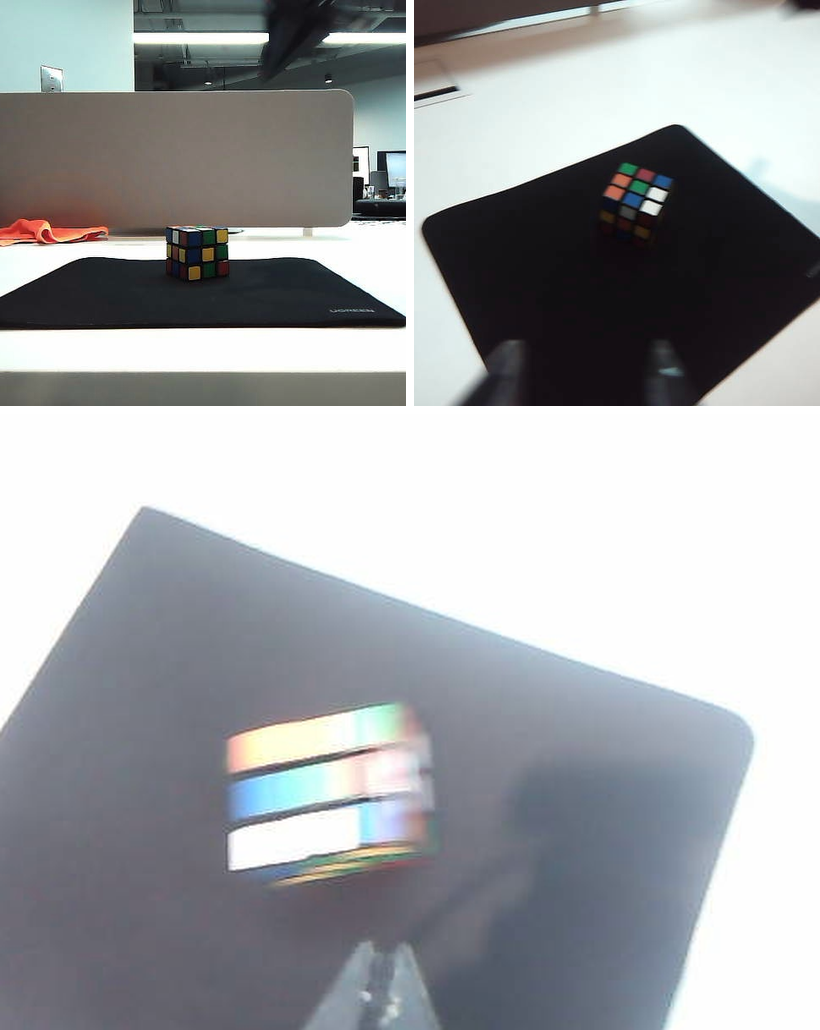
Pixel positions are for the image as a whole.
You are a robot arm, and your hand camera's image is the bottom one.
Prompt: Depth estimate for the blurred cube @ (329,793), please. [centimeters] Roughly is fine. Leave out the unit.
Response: 30

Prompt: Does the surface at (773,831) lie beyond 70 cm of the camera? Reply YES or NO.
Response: NO

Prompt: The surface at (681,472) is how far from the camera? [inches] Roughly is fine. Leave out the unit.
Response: 15

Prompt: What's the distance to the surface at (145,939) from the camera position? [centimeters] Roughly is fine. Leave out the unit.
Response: 36

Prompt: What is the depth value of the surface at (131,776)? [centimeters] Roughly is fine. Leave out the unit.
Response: 38

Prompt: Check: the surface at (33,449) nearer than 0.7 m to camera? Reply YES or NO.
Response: YES

